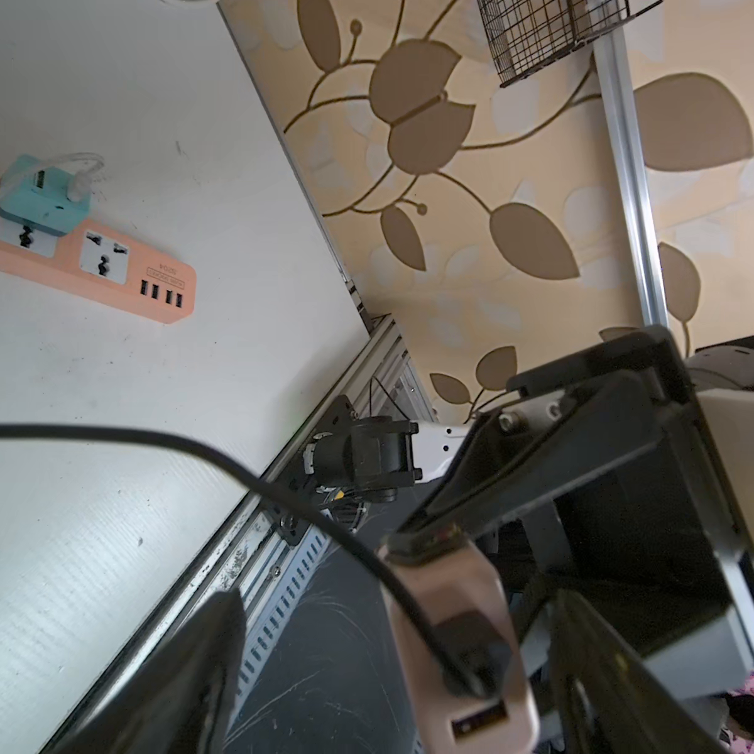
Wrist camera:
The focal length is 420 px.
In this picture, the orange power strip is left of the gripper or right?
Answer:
left
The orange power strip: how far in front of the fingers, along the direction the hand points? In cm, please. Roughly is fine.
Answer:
about 27cm
